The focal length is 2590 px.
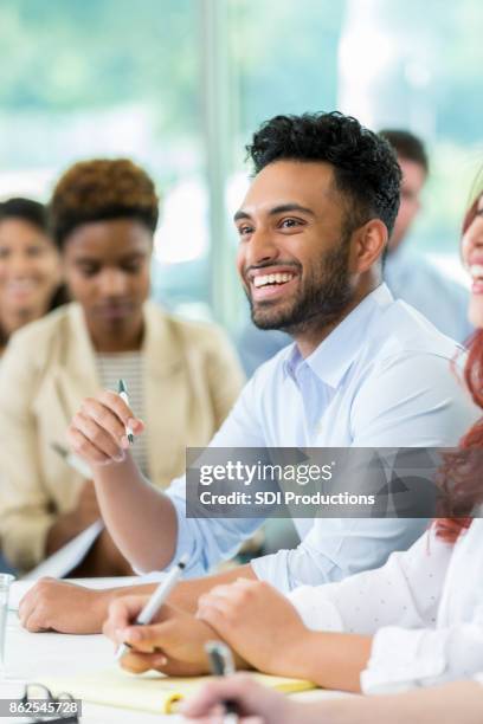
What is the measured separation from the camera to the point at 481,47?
7.96m

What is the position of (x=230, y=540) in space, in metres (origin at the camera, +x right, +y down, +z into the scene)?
(-0.01, 0.23, 3.38)

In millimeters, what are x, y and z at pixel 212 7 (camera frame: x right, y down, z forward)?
(-92, -1128, 8227)

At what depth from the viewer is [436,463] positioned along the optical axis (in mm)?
2740

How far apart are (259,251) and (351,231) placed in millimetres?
120

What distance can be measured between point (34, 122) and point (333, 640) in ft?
20.8

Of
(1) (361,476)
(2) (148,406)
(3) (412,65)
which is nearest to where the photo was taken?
(1) (361,476)

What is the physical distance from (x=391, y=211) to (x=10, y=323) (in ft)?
11.0

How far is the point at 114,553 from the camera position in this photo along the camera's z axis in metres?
4.17

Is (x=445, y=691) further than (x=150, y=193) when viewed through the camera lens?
No

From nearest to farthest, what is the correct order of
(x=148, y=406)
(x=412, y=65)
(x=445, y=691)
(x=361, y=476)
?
(x=445, y=691) → (x=361, y=476) → (x=148, y=406) → (x=412, y=65)

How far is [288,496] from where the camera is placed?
3156 mm

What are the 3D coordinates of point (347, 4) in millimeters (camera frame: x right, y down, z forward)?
(333, -1125, 8125)

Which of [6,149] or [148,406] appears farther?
[6,149]

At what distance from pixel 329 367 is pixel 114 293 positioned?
2311 mm

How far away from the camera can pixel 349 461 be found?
9.55ft

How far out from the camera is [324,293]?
306 centimetres

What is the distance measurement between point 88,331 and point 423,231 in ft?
9.52

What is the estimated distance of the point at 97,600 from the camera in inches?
109

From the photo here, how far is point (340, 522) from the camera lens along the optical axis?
109 inches

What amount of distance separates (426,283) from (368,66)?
206 centimetres

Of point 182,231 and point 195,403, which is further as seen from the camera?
point 182,231

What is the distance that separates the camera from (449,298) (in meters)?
5.94
